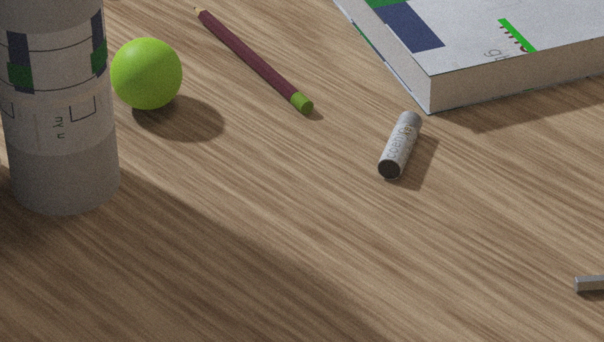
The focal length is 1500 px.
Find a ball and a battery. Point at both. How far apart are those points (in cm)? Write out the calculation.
Ball: pixel (146, 73), depth ~ 87.1 cm
Battery: pixel (399, 145), depth ~ 84.4 cm
Offset across the image ~ 15.1 cm
Depth offset = 87.1 - 84.4 = 2.7 cm
Straight-line distance = sqrt(offset across the image**2 + depth offset**2) = sqrt(15.1**2 + 2.7**2) = 15.3 cm
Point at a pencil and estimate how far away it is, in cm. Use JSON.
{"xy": [256, 62], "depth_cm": 92.7}
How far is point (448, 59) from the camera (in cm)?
88.9
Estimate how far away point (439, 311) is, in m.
0.75
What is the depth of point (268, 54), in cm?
94.9
